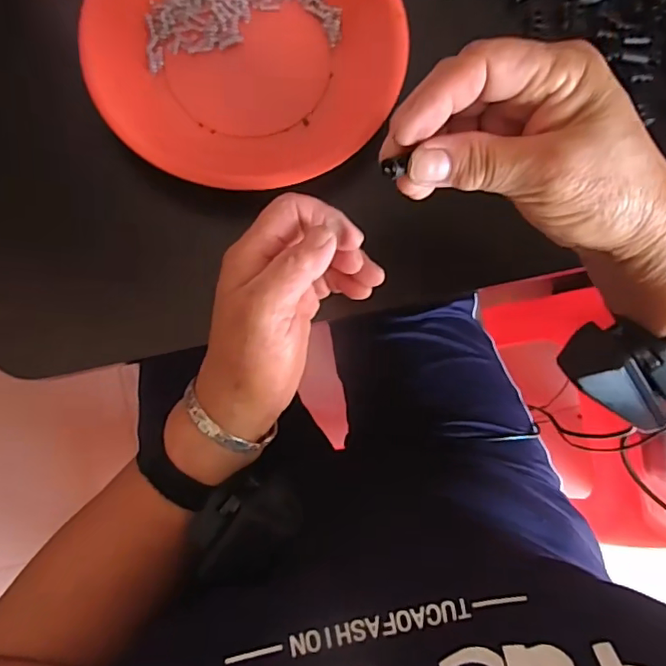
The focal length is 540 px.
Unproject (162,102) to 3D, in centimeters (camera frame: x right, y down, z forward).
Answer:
(-10.9, -14.6, 33.3)

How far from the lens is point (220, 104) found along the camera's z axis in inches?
13.63

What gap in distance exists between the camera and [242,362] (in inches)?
9.95

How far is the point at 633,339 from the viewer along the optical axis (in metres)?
0.276

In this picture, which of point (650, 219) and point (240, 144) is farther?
point (240, 144)

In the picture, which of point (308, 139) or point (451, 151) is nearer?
point (451, 151)

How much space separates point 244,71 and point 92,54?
3.69 inches

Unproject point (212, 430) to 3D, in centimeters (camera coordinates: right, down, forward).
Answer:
(-6.2, 5.0, 27.0)

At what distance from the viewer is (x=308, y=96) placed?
13.94 inches

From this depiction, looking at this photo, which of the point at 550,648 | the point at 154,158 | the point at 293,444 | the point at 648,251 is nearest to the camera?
the point at 550,648

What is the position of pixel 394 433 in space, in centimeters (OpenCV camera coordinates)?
(5.6, 9.5, 50.6)

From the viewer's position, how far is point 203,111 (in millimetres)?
342

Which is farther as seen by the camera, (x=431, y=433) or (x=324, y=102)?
(x=431, y=433)

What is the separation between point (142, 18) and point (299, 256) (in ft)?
0.699

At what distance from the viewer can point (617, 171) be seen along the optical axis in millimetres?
221

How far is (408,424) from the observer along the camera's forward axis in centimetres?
50.5

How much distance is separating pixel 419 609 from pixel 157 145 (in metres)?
0.285

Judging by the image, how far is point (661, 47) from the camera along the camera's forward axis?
37.0 cm

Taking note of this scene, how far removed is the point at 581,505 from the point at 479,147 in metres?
0.632

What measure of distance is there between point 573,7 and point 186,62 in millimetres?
264

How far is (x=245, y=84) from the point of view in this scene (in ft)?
1.155

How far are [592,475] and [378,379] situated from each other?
364mm

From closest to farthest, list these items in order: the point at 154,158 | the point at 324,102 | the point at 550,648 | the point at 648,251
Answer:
the point at 550,648
the point at 648,251
the point at 154,158
the point at 324,102
